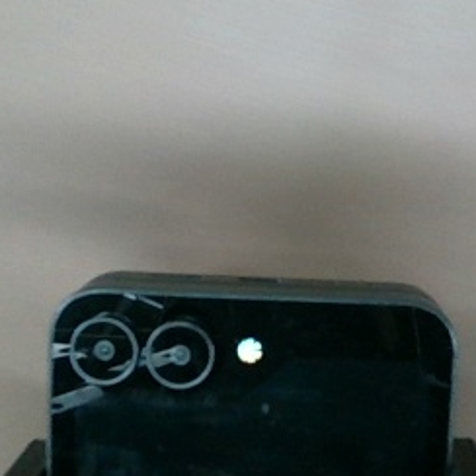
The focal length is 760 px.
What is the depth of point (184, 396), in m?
0.131
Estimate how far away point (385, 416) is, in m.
0.132
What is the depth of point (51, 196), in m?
0.208
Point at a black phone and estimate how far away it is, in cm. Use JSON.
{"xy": [250, 426], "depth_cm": 13.1}
